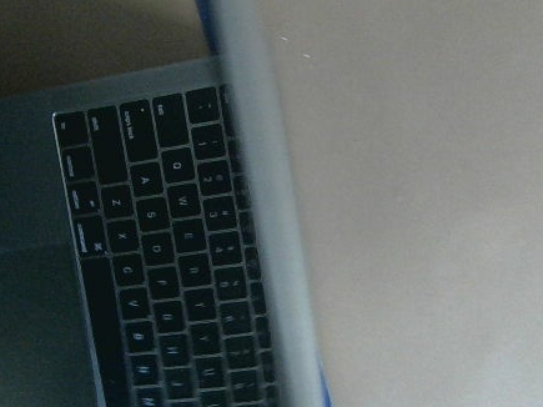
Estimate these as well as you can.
Checking: how far is the surface at [400, 378] from my camera right now? Give it in mm. Answer in a sentence.
The estimated depth of the surface at [400, 378] from the camera is 310 mm.

How far away from the viewer does the surface at [69, 325] sit? Give it in mm. Answer in a sentence.
Looking through the camera, the surface at [69, 325] is about 332 mm away.

Quick one: depth of the surface at [246, 355]? Give it in mm. Answer in a sentence.
The z-distance from the camera to the surface at [246, 355] is 317 mm.

How far off is the surface at [75, 294] from whoever took this picture? Give it in mm. Answer in a sentence.
The surface at [75, 294] sits 330 mm from the camera.

In this picture, how far from the camera is the surface at [270, 335]? Give it in mm. Answer in a sentence.
The distance between the lens and the surface at [270, 335] is 316 mm.

Roughly how far is the surface at [246, 355] from the surface at [75, 294] in the actual scene? Give it in mm. Answer in a sentence.
Going straight from the surface at [246, 355] to the surface at [75, 294] covers 104 mm.

Need depth of the surface at [149, 239] from the camera. Give it in mm. Answer in a sentence.
From the lens, the surface at [149, 239] is about 320 mm away.

The surface at [149, 239] is how far from the surface at [400, 378]? Give it in mm. Answer in a sentence.
The real-world distance between the surface at [400, 378] and the surface at [149, 239] is approximately 157 mm.

